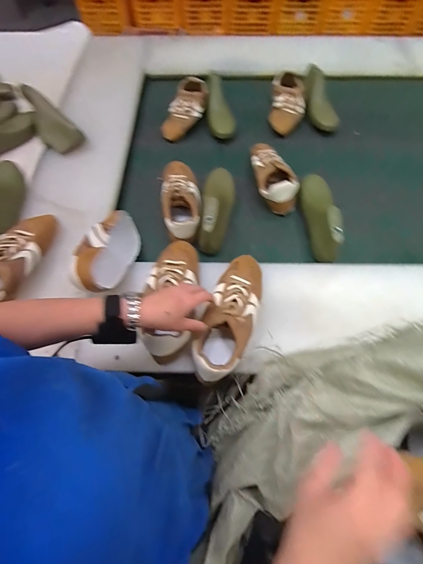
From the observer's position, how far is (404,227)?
77.7 centimetres

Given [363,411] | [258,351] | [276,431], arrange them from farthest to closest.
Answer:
[258,351]
[276,431]
[363,411]

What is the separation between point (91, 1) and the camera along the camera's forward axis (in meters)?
1.735

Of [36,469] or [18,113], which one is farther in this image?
[18,113]

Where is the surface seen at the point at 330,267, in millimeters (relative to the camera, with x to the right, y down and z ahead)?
(273, -34, 634)

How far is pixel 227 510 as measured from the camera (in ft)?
1.349

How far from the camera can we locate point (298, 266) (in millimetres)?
641

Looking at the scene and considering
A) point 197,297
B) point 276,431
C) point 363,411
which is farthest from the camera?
point 197,297

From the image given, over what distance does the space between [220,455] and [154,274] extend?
358 mm

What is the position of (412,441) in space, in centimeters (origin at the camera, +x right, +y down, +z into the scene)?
(35.7, 28.3, 49.1)

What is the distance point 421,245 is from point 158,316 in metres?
0.782

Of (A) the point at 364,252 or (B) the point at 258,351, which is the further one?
(A) the point at 364,252

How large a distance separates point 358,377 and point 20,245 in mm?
673

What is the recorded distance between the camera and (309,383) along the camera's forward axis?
37.0cm

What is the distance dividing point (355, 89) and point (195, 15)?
1.833 metres

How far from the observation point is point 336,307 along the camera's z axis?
0.588 m

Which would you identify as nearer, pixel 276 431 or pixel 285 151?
pixel 276 431

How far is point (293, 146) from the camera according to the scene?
935mm

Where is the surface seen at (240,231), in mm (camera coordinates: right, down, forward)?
(78, -137, 746)

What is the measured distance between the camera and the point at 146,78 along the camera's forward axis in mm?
1047

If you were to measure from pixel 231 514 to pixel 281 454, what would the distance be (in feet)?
0.450

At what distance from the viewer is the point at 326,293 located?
1.993 ft

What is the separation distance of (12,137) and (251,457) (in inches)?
38.21
